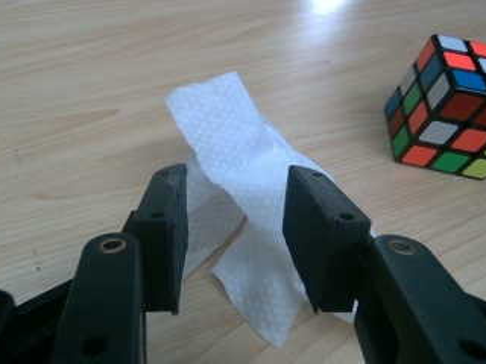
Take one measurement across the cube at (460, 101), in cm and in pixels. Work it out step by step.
Actual size ≈ 7.5 cm
Edge pixels: (447, 171), (472, 42)
Apparent size = √((472 − 447)² + (171 − 42)²) = 131 px
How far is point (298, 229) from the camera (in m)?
0.090
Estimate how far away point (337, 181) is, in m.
0.193
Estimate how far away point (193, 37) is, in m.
0.275
